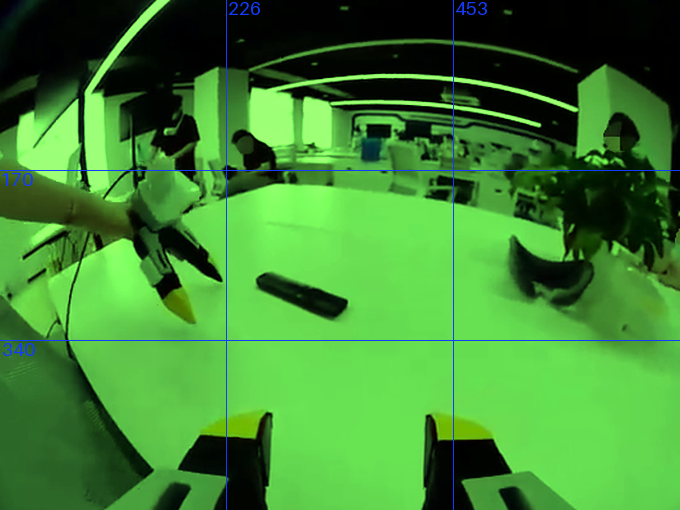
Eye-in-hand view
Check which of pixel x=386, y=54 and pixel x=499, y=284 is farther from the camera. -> Pixel x=386, y=54
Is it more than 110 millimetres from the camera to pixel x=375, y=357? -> Yes
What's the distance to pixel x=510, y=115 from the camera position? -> Roughly 3460 millimetres
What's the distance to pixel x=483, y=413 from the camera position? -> Roughly 193 millimetres
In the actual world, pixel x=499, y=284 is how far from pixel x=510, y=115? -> Roughly 4685 millimetres
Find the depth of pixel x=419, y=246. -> Roughly 566 millimetres
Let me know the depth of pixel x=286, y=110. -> Roughly 4001 millimetres
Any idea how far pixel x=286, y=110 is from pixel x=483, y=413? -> Roughly 4706 millimetres
